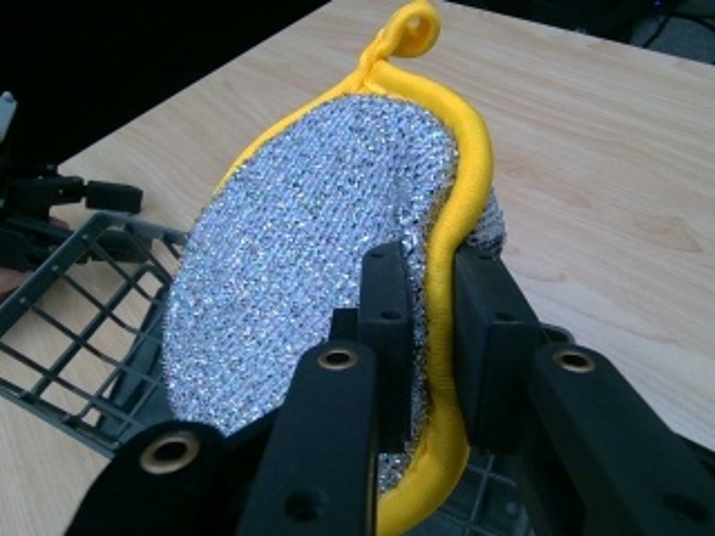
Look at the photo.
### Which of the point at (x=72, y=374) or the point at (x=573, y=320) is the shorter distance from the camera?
The point at (x=573, y=320).

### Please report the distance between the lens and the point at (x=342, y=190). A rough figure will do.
About 11 cm.

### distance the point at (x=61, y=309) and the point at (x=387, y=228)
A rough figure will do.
About 36 cm.

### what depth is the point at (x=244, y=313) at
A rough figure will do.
About 12 cm.

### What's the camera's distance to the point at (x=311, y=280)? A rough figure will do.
About 11 cm.

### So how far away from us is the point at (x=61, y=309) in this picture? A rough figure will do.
About 38 cm.

